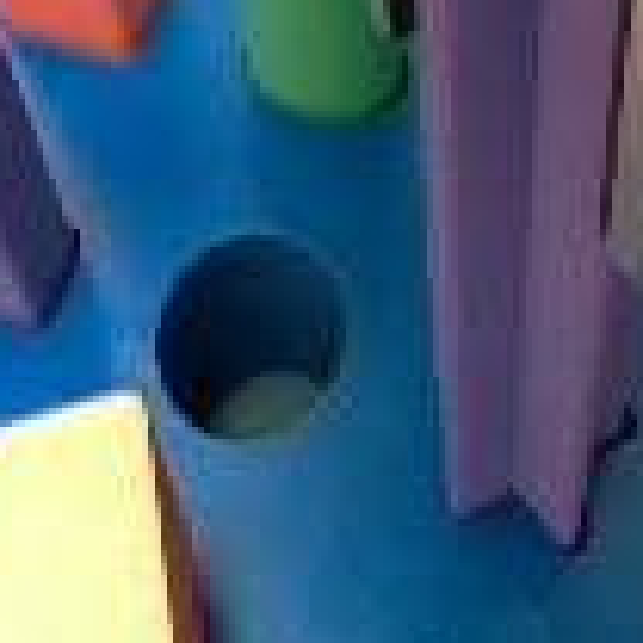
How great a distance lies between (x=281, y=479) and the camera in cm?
22.1

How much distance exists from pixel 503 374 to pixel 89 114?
0.141 meters

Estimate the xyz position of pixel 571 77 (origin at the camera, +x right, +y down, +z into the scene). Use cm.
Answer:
(3.4, -2.5, 12.9)

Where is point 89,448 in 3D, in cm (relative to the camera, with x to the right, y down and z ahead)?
(-3.8, 1.6, 17.0)

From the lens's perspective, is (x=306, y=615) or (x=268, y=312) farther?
(x=268, y=312)

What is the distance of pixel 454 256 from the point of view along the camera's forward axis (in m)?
0.156

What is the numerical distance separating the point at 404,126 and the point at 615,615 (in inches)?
4.50

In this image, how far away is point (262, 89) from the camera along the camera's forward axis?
10.53 inches

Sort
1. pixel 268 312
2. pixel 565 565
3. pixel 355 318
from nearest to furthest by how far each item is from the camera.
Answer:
1. pixel 565 565
2. pixel 355 318
3. pixel 268 312

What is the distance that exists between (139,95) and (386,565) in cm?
12.4

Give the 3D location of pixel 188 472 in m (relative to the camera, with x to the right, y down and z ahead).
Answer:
(-0.029, 0.025, 0.224)

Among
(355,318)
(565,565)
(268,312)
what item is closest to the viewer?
(565,565)

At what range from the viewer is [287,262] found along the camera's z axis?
25.7 cm

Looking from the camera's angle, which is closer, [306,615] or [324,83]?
[306,615]

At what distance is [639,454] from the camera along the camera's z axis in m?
0.217

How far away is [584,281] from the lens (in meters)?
0.149

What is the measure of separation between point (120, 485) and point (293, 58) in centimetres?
11.4

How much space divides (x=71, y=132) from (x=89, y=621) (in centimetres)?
13.7

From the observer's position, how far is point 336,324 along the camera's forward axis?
0.838ft

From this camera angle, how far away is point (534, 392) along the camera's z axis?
180 millimetres

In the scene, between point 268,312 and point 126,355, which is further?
point 268,312

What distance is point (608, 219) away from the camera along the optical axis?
0.133m
